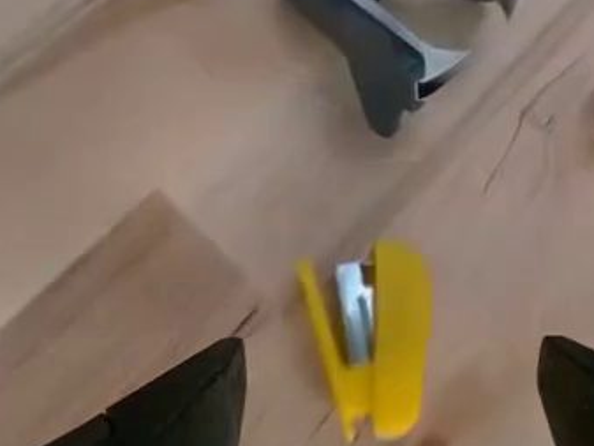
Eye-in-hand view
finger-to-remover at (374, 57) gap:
6.5 cm
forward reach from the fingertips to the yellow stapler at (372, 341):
0.7 cm
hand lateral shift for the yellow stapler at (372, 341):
left 0.6 cm
